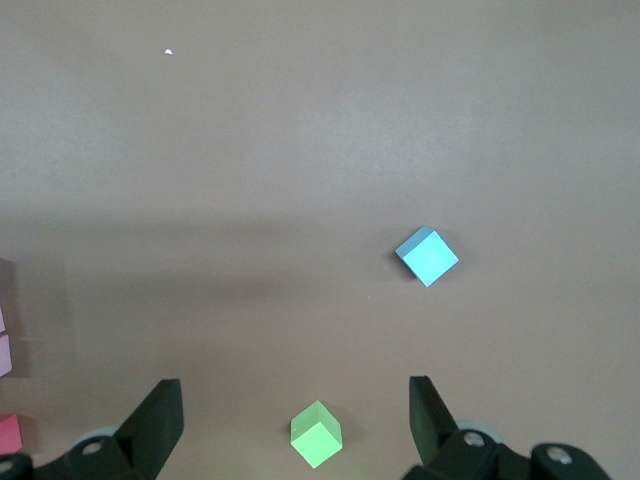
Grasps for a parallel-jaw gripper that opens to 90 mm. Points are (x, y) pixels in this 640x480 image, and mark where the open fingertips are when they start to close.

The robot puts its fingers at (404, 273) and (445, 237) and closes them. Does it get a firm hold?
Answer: Yes

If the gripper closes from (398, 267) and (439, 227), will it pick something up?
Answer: Yes

